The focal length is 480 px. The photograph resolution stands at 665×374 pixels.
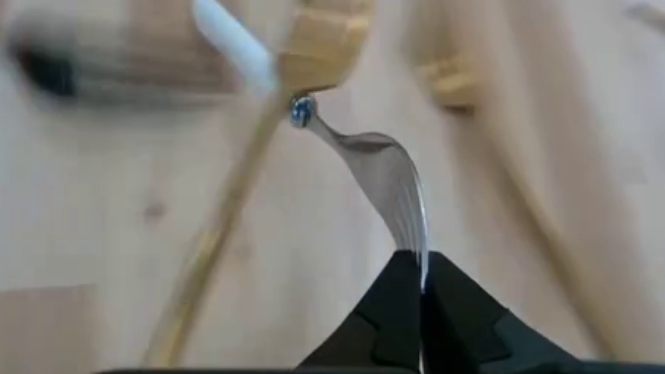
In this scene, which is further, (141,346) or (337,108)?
(337,108)

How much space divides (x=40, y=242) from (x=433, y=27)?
18.9 cm

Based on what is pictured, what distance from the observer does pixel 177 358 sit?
0.164m

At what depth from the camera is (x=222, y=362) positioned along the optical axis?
0.542ft

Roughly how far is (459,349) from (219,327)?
4.76 inches

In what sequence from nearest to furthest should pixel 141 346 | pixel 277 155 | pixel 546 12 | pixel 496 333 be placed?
pixel 496 333 < pixel 141 346 < pixel 277 155 < pixel 546 12

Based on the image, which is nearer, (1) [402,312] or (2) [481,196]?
(1) [402,312]

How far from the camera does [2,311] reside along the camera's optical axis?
0.162m

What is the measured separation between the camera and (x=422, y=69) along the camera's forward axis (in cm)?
22.1

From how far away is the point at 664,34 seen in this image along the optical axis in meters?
0.256

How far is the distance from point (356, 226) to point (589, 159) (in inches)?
4.68

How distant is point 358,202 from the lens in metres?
0.193

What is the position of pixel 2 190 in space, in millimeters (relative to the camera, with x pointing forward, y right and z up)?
(176, -116, -1)

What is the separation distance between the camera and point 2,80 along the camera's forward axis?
0.190 meters

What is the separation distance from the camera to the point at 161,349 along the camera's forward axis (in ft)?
0.539

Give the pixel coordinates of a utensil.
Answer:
(383, 167)

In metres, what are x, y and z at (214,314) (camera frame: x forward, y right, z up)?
(0.170, -0.041, -0.045)

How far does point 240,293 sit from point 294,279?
0.79 inches
